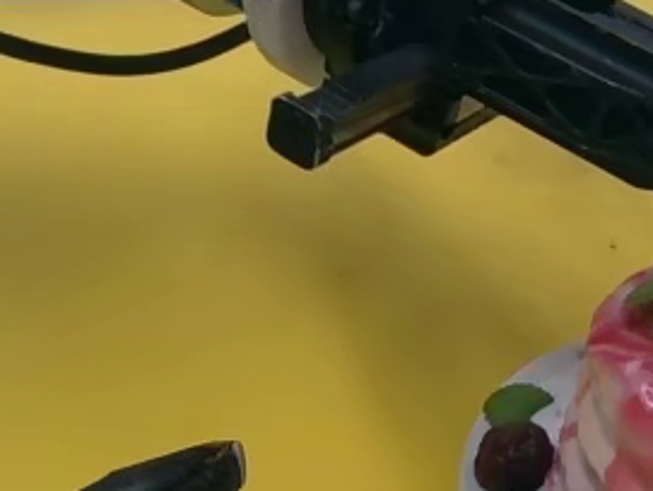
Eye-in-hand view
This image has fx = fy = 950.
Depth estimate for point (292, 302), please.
0.294 m

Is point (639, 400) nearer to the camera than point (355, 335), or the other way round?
point (639, 400)

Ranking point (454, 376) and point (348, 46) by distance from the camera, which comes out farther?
point (454, 376)

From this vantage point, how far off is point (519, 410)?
0.239 m

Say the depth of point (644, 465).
0.178 m

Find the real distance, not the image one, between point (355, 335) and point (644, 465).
0.119 m

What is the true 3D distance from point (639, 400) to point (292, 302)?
0.136 m

